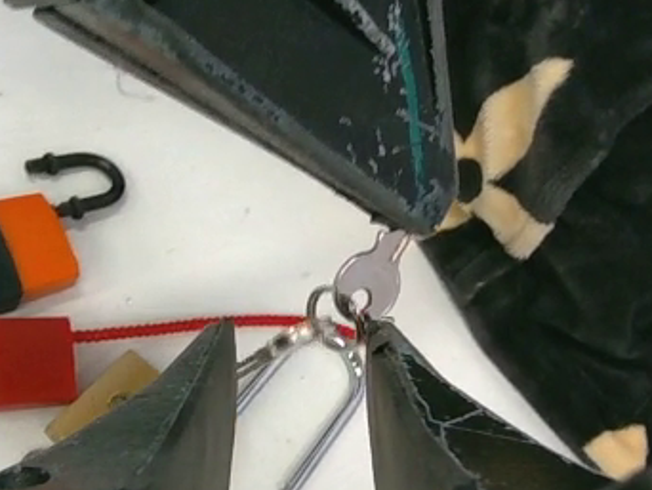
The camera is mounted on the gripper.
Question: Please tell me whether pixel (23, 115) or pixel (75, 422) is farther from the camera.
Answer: pixel (23, 115)

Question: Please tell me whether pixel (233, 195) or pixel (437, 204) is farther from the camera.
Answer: pixel (233, 195)

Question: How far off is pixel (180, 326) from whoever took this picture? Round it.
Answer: about 0.32 meters

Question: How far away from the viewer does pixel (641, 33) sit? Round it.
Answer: about 0.34 meters

